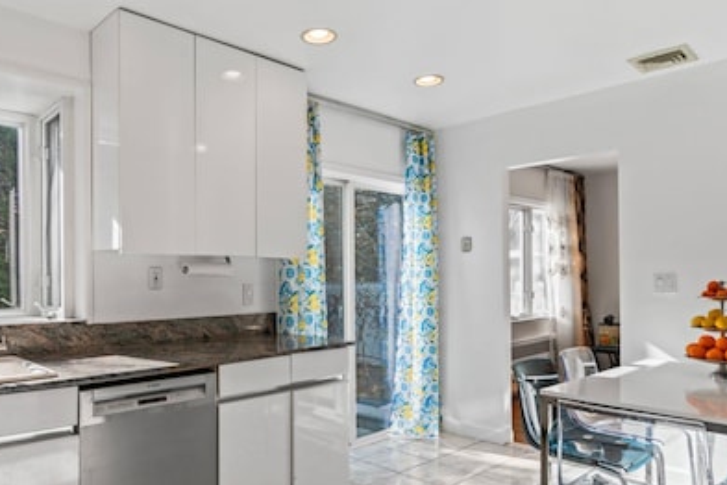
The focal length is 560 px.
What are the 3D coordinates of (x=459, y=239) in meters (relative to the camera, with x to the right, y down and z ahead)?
(0.73, -0.01, 4.49)

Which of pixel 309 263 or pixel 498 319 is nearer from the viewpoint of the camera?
pixel 309 263

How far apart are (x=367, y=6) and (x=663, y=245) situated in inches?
91.1

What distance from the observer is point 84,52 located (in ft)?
8.56

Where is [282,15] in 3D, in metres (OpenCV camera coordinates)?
(-0.38, -1.03, 2.58)

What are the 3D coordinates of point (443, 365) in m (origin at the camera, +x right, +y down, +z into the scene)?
(0.62, 1.00, 4.55)

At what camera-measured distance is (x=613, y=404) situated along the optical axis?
7.06ft

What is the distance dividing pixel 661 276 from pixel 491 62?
5.41ft

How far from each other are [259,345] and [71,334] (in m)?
0.92

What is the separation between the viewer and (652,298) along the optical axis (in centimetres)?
360

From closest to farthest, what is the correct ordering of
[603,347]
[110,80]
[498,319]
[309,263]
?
[110,80] < [309,263] < [498,319] < [603,347]

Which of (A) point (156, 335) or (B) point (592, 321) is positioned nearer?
(A) point (156, 335)

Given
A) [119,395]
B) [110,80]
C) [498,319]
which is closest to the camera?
[119,395]

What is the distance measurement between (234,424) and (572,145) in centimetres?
290

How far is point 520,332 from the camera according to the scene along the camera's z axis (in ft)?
19.4

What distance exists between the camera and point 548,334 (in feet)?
20.4

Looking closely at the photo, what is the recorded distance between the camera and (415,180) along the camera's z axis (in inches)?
175

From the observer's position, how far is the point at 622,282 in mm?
3718

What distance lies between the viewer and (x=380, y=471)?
3537mm

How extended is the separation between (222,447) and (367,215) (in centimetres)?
233

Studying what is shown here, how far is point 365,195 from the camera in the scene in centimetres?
430

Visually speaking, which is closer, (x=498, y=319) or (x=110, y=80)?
(x=110, y=80)

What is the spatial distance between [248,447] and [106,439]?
2.28 ft
